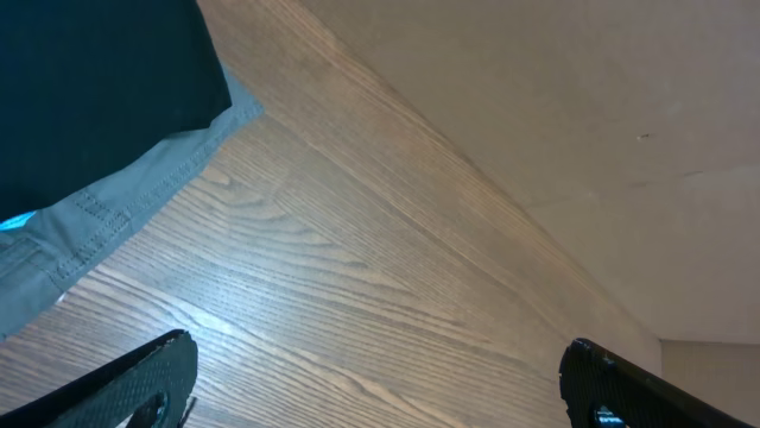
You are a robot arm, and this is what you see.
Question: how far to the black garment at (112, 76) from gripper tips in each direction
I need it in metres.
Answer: Along the gripper's own axes, the black garment at (112, 76) is offset from the fingertips by 0.151 meters to the left, 0.048 meters up and 0.156 meters forward.

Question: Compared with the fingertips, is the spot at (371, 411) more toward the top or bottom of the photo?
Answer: The spot at (371, 411) is nearer the bottom of the photo than the fingertips.

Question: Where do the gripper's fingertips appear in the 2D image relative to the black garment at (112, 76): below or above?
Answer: In the 2D image, the gripper's fingertips are below the black garment at (112, 76).

